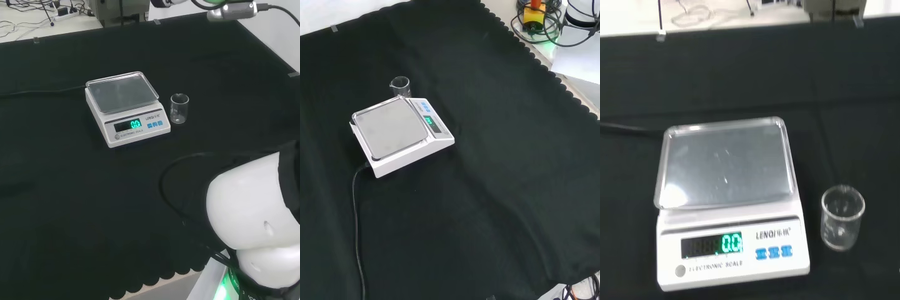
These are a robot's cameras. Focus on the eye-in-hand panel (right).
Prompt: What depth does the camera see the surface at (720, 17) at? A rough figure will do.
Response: Roughly 265 centimetres

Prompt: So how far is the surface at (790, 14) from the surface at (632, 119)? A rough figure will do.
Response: Roughly 216 centimetres

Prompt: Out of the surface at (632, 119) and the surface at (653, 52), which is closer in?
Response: The surface at (632, 119)

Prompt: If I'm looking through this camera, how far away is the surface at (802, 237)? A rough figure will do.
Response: Roughly 48 centimetres

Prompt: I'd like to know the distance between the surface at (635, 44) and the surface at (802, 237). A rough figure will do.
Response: Roughly 67 centimetres

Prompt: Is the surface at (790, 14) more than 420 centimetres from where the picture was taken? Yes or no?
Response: No

